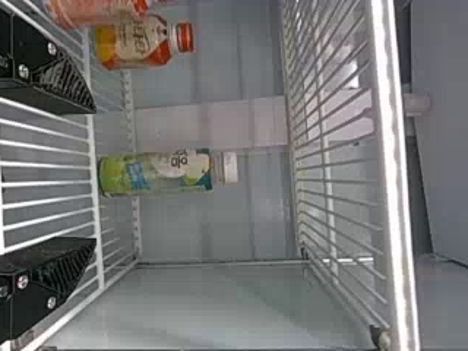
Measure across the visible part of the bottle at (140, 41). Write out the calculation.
Actual size ≈ 13.0 cm
Edges: (96, 44), (194, 38)
Size in pixels = √((194 - 96)² + (44 - 38)²) = 98 px
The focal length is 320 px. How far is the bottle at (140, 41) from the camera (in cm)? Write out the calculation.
Distance = focal length · actual size / size in pixels = 320 · 13.0 / 98 = 42.4 cm
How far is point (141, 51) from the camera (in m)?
0.416
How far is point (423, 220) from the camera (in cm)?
51.2
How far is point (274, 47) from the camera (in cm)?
55.2
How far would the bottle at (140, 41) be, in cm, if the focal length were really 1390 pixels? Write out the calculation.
Distance = focal length · actual size / size in pixels = 1390 · 13.0 / 98 = 184.4 cm
